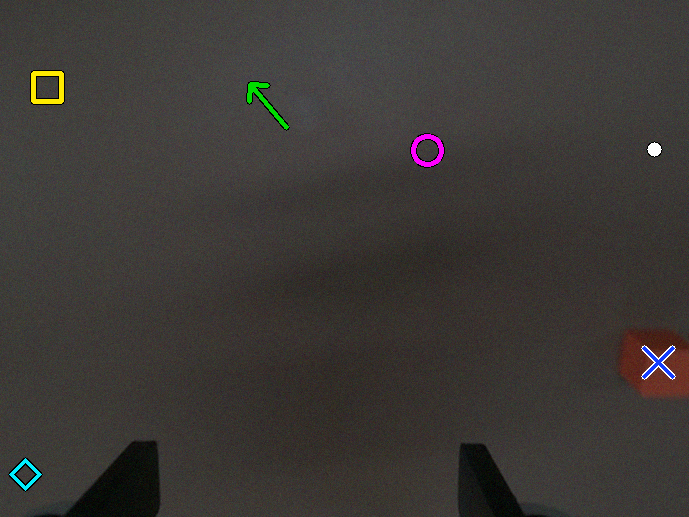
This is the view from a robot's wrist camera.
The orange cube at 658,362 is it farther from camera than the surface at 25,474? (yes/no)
No.
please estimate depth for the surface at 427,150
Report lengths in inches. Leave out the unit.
18.7
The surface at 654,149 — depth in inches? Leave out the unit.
18.5
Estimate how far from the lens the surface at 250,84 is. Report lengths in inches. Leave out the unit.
18.2
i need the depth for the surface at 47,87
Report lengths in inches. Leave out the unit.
18.5
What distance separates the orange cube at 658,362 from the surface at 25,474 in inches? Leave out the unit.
27.9
